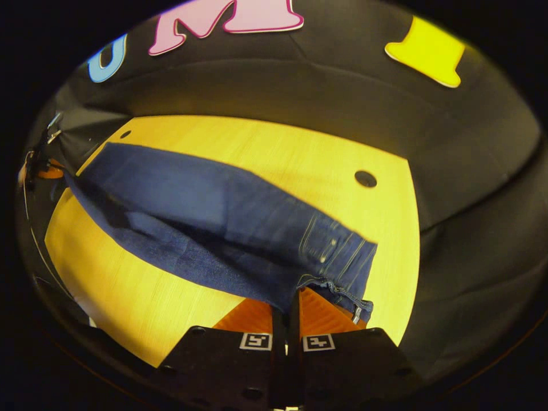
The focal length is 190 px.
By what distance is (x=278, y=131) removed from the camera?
439 millimetres

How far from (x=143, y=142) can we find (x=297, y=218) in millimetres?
537

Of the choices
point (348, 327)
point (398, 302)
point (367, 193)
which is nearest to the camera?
point (348, 327)

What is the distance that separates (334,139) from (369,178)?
15.4 cm

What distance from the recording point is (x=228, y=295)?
0.249m

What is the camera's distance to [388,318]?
0.211 meters

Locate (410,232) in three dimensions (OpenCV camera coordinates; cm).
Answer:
(28.4, 6.2, 29.8)

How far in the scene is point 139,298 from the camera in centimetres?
23.1

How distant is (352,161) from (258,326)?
41.3cm

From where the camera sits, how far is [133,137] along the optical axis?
0.455 meters

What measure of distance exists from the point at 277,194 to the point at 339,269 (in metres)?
0.184

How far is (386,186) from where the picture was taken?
1.166 ft

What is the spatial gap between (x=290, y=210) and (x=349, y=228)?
112mm

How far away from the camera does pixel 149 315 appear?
0.711 feet

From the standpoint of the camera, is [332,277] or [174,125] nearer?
[332,277]

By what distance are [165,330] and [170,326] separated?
18 millimetres

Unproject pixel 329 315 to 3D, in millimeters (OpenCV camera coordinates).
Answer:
(32, 75, 87)

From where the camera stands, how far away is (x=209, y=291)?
0.825 ft

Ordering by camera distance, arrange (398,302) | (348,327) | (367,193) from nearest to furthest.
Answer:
(348,327) → (398,302) → (367,193)

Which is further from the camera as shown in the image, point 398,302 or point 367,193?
point 367,193

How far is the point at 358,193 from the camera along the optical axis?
0.347m

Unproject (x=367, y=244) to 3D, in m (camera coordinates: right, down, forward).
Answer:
(0.162, 0.076, 0.280)

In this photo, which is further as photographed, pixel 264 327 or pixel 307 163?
pixel 307 163
